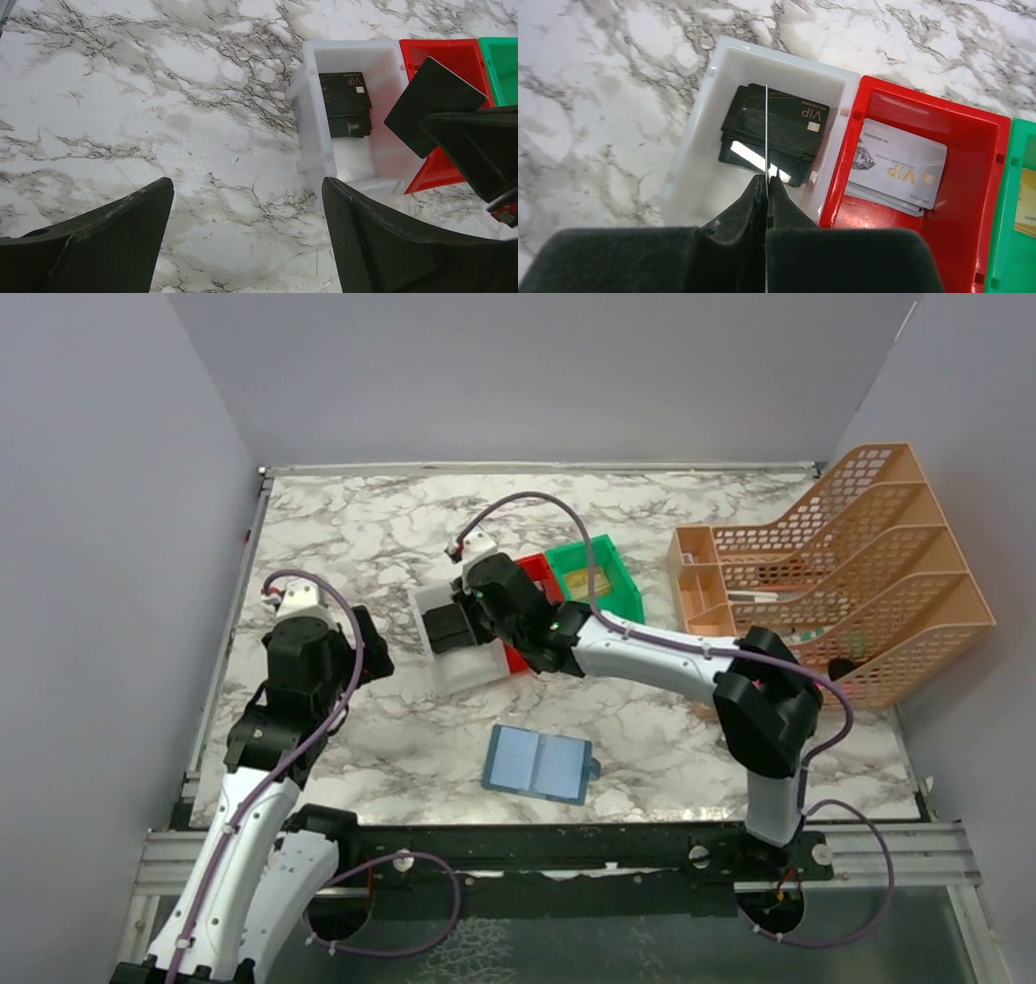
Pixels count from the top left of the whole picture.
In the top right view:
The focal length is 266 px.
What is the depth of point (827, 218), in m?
0.19
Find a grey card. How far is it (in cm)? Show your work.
Location: (900, 161)
Edge pixels: (888, 194), (909, 132)
Size in pixels = √((909 − 888)² + (194 − 132)²) = 65 px
Actual size ≈ 6.5 cm
Depth = focal length × actual size / size in pixels = 266 × 6.5 / 65 = 26.6 cm
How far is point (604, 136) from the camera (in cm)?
28.7
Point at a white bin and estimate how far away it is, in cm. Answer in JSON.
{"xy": [695, 160], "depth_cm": 22.0}
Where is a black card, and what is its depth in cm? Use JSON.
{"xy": [793, 125], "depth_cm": 26.3}
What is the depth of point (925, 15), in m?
0.30
